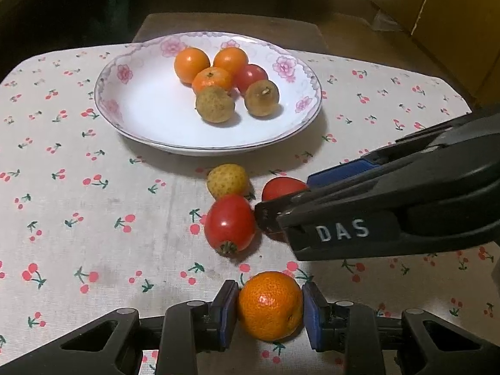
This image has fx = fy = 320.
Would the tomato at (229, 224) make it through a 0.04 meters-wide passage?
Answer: yes
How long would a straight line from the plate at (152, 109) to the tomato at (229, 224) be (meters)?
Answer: about 0.137 meters
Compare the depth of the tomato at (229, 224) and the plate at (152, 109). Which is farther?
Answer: the plate
